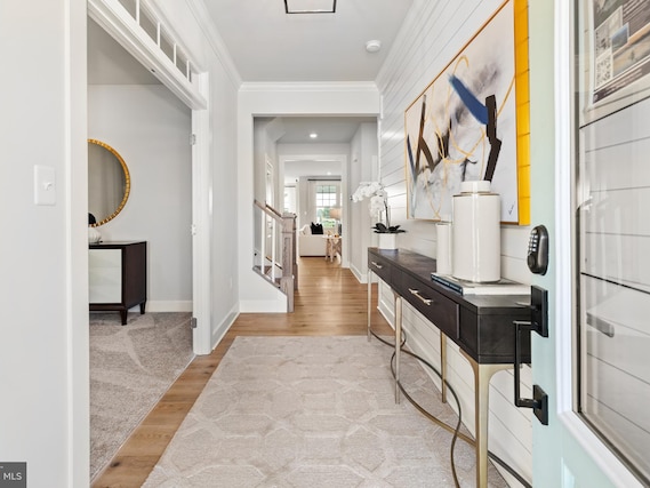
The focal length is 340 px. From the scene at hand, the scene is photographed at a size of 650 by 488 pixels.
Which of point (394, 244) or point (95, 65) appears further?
point (95, 65)

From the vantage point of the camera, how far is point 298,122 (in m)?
6.05

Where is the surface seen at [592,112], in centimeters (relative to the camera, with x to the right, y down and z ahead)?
(45, -22, 59)

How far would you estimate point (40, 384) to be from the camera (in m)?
1.02

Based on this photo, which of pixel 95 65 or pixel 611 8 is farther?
pixel 95 65

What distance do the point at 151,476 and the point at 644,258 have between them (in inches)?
70.0

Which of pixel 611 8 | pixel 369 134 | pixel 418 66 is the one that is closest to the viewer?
pixel 611 8

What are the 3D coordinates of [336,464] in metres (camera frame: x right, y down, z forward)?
(0.05, 0.97, 1.51)

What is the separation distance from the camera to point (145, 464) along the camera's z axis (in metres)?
1.49

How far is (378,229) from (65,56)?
88.2 inches

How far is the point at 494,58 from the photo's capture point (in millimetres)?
1490

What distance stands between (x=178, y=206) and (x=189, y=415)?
9.09 feet

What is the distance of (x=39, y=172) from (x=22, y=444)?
2.63ft

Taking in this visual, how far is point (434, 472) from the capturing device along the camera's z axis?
4.84 ft

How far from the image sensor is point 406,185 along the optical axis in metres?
2.90

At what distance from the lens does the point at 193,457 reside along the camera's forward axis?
1.54 meters

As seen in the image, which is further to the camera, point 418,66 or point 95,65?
point 95,65

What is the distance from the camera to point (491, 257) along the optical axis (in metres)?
1.26

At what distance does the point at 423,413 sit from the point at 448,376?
1.13 feet

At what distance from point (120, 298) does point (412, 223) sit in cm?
299

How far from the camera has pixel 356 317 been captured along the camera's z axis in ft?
12.8

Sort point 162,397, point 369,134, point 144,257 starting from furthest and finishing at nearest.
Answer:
point 369,134
point 144,257
point 162,397

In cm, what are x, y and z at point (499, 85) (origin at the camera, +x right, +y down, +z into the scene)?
(72, -66, 145)
